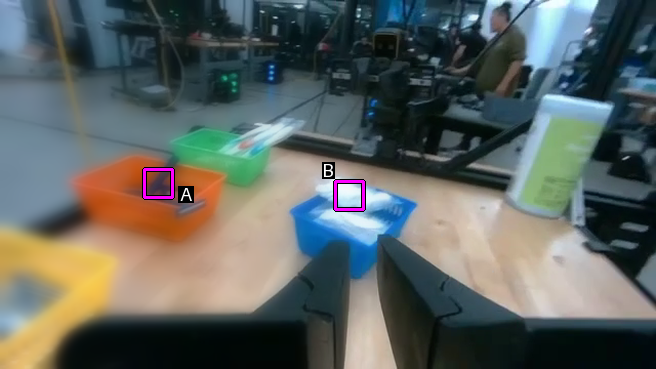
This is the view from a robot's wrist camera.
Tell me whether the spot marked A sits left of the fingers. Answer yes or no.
Yes
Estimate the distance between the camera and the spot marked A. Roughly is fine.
443mm
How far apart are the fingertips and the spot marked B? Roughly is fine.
294mm
